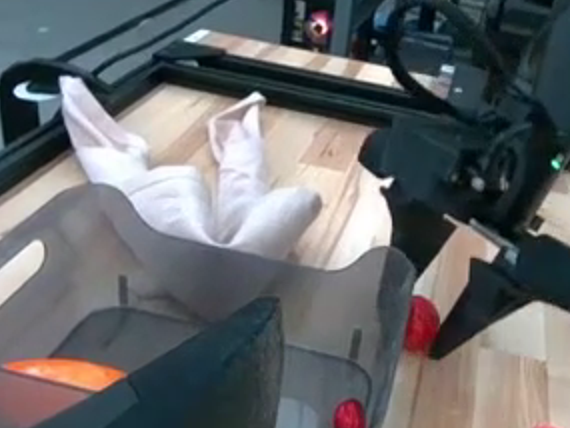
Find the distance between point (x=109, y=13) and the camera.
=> 3472 mm.
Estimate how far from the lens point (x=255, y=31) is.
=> 3319 mm.
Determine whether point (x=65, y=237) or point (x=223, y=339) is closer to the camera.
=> Point (x=223, y=339).
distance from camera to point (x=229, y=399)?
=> 81 mm.
